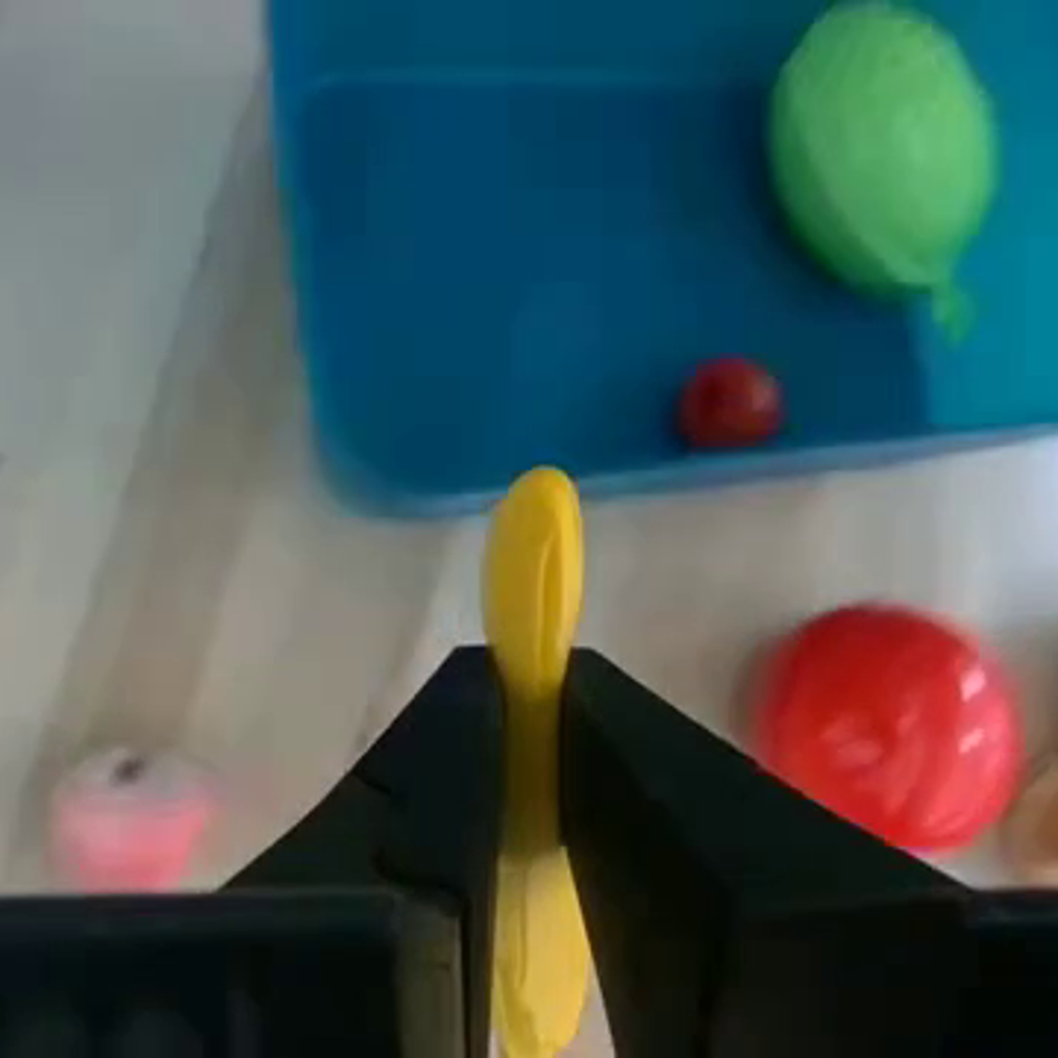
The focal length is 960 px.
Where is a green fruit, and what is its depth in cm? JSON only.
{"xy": [883, 127], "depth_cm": 21.4}
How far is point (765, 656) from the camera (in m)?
0.23
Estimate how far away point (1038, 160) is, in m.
0.22
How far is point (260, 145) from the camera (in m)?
0.23
